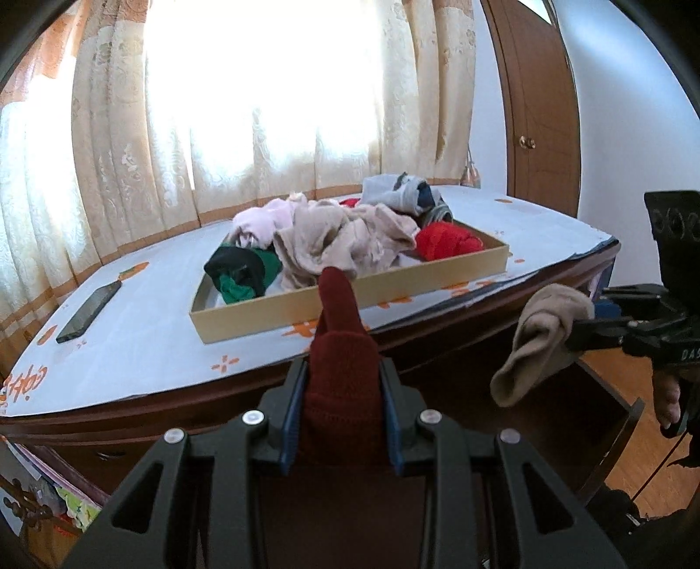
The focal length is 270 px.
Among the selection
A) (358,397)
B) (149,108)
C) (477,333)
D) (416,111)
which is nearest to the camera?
(358,397)

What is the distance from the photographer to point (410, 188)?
27.0cm

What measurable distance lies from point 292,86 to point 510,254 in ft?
1.95

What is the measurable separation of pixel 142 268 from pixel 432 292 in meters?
0.49

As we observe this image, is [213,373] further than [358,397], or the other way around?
[213,373]

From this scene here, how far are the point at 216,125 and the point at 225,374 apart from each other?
59.2cm

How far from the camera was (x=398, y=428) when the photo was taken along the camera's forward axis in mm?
71

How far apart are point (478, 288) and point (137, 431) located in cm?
31.4

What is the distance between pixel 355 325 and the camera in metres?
0.11

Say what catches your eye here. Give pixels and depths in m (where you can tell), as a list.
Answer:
- dark phone (88,310)
- wooden door (533,101)
- open drawer (613,420)
- shallow cardboard tray (255,314): 0.192 m
- dark red knitted garment (341,372): 0.096 m

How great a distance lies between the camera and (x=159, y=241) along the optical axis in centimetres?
57.2

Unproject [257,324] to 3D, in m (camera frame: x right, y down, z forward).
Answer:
(-0.064, 0.020, 0.196)

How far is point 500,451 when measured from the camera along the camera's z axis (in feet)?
0.18

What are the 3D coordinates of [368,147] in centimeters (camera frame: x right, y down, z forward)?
(7.2, -40.7, 63.9)

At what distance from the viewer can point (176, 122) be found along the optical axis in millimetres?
433

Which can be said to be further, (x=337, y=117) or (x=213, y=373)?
(x=337, y=117)

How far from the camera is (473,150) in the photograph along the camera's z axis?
771 mm

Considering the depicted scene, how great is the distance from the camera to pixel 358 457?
0.08m
